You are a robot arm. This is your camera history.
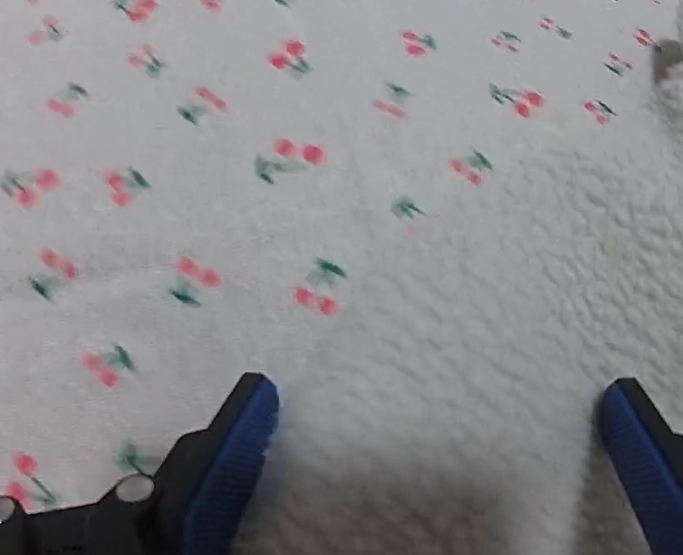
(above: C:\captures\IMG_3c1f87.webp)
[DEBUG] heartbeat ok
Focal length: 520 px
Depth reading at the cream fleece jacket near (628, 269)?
Approx. 11.3cm

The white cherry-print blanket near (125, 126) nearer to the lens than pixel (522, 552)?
Nope

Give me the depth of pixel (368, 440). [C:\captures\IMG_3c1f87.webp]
Approx. 10.0cm

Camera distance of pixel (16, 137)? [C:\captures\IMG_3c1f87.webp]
Approx. 11.6cm

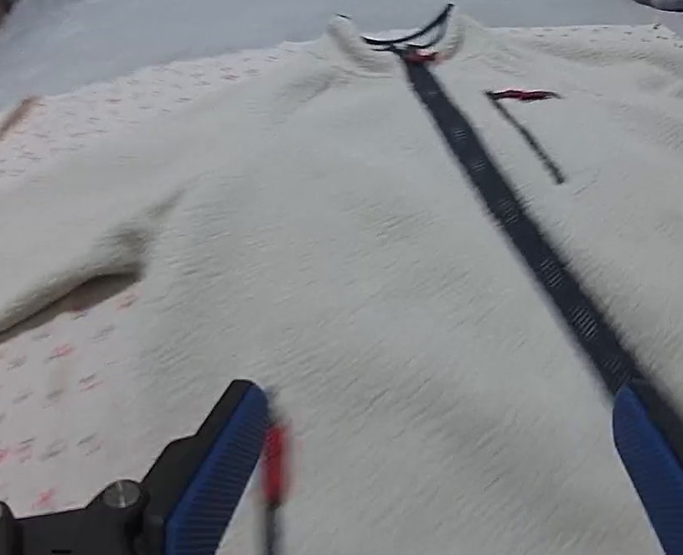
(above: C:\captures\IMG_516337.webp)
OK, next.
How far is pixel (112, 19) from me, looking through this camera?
Approx. 89.8cm

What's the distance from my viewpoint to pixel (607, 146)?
Approx. 39.8cm

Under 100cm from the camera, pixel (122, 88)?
Yep

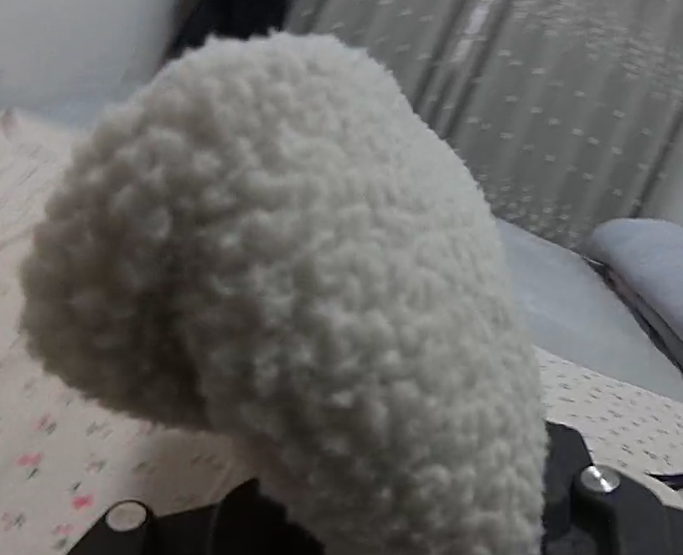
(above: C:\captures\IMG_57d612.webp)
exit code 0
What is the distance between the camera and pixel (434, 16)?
Approx. 203.1cm

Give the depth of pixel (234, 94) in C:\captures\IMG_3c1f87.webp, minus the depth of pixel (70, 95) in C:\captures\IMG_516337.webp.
-51.7cm

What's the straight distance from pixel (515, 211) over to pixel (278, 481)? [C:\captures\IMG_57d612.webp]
Approx. 238.5cm

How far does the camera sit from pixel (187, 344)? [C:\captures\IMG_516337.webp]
Approx. 31.0cm

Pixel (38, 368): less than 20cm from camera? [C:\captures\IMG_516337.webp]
Nope

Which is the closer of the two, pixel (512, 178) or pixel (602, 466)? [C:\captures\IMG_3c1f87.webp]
Pixel (602, 466)

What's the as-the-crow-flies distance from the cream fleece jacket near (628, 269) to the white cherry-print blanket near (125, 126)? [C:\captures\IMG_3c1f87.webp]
Approx. 13.1cm

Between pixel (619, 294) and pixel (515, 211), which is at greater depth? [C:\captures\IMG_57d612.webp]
Pixel (515, 211)

